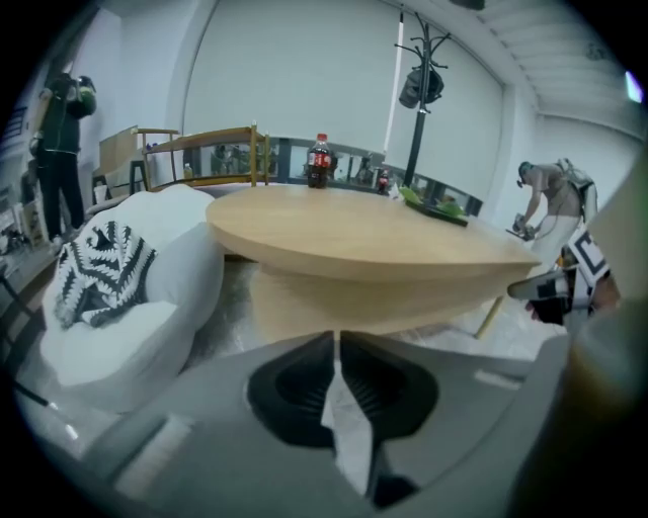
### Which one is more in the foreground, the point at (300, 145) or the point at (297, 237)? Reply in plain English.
When the point at (300, 145) and the point at (297, 237) are compared by distance to the camera, the closer is the point at (297, 237).

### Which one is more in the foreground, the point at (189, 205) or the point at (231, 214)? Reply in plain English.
When the point at (189, 205) and the point at (231, 214) are compared by distance to the camera, the closer is the point at (231, 214).

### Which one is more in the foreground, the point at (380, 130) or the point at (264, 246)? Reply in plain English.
When the point at (380, 130) and the point at (264, 246) are compared by distance to the camera, the closer is the point at (264, 246).

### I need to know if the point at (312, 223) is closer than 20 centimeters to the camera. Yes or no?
Yes.

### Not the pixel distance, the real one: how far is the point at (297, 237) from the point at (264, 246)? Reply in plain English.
The actual distance between the point at (297, 237) and the point at (264, 246) is close to 2.3 centimeters.

